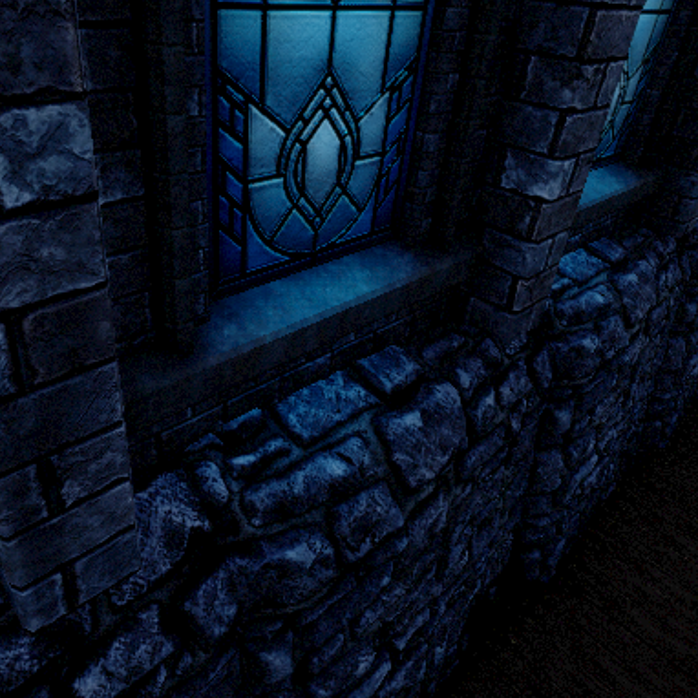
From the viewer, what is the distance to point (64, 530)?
5.99 ft

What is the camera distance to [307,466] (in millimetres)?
2924

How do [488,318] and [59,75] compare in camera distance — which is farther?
[488,318]

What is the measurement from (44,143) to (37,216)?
0.56ft

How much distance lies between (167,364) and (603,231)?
182 inches

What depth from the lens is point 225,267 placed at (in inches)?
97.4

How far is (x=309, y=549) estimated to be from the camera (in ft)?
9.33

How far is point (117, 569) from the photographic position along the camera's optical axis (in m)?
2.10

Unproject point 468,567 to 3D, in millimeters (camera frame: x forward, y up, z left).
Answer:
(4636, -1640, -882)

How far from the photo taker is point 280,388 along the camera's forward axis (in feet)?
9.99

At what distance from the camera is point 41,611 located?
1.92m

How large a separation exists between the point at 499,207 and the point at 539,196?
259 millimetres

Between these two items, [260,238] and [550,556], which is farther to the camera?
[550,556]

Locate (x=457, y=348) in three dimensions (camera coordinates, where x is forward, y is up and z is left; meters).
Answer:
(3.90, 0.02, -0.69)

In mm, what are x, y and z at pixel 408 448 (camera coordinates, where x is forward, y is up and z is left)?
(3312, -541, -313)

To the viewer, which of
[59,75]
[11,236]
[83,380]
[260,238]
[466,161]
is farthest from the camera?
[466,161]

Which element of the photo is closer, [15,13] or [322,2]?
[15,13]

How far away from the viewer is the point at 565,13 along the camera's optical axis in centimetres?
292

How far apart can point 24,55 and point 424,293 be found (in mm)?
2480

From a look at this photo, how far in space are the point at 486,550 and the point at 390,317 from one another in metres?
2.38

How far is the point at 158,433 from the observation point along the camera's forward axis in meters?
2.54

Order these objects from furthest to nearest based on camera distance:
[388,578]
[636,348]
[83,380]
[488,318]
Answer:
[636,348] > [488,318] > [388,578] > [83,380]

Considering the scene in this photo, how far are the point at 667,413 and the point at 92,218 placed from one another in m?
7.73
